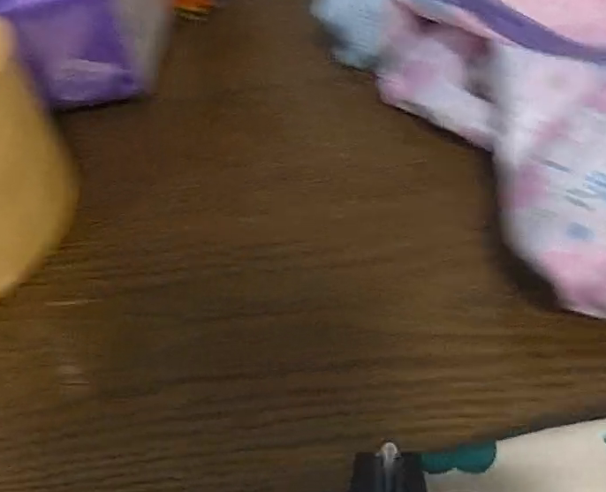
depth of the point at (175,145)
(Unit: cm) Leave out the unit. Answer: 27.4
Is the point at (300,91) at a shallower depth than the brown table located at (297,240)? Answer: Nope
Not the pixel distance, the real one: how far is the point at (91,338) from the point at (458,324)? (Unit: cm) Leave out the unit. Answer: 12.4
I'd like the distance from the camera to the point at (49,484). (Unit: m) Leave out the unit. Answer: 0.185
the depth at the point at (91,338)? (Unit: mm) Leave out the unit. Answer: 218
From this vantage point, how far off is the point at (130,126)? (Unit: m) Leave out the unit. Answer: 0.286
